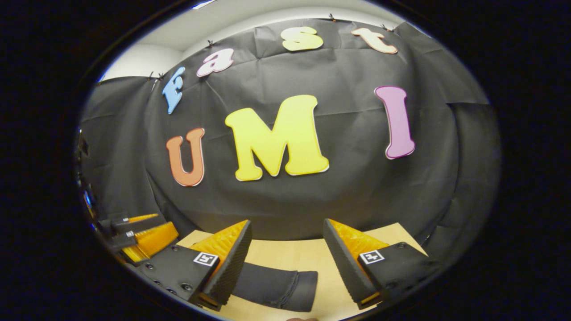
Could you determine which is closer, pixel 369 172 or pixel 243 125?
pixel 369 172

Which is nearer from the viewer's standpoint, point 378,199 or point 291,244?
point 378,199

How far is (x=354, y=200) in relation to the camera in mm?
471

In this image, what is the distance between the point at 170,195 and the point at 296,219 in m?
0.71

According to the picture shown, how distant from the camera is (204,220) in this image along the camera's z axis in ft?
2.02

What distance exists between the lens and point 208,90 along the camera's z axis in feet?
1.69

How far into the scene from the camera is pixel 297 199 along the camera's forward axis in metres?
0.50

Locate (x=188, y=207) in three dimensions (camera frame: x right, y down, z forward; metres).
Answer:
(-0.530, 0.267, 0.613)

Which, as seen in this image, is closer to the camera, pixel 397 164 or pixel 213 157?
pixel 397 164

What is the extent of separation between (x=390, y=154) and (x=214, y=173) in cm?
70.3

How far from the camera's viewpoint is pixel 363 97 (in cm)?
41.5

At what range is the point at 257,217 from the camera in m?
0.55

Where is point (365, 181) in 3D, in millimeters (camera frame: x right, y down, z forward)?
(281, 68, 449)

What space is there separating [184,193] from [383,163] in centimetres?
92.1

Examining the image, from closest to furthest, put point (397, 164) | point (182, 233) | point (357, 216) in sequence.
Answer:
point (397, 164) < point (357, 216) < point (182, 233)

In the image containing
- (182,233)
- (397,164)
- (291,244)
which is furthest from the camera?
(182,233)

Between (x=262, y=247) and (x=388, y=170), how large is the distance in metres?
0.65

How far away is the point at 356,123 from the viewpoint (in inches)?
16.88

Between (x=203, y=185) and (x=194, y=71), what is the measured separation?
726mm

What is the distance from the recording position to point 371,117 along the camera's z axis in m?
0.41

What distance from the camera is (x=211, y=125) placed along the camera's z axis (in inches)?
20.87

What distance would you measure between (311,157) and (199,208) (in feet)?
2.02

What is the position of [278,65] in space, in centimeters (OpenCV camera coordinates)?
(-3.2, -47.5, 46.8)
